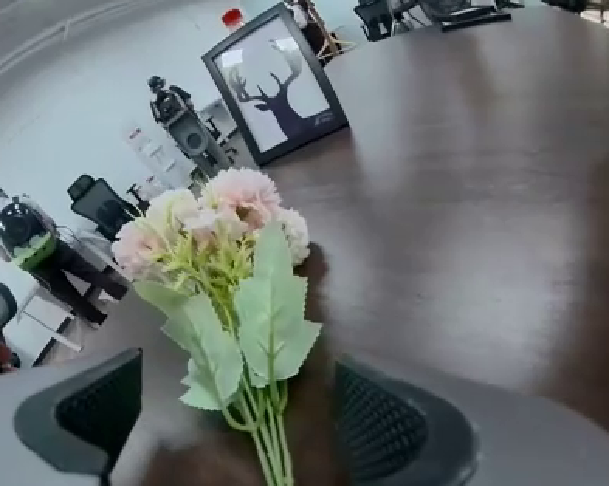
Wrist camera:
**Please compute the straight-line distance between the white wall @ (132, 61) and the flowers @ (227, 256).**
167.4 in

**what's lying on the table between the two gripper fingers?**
a bunch of flowers

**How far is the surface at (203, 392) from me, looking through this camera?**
3.5 in

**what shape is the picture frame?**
the frame is rectangular.

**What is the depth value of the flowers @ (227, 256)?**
4.3 in

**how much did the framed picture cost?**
can't tell from the photo

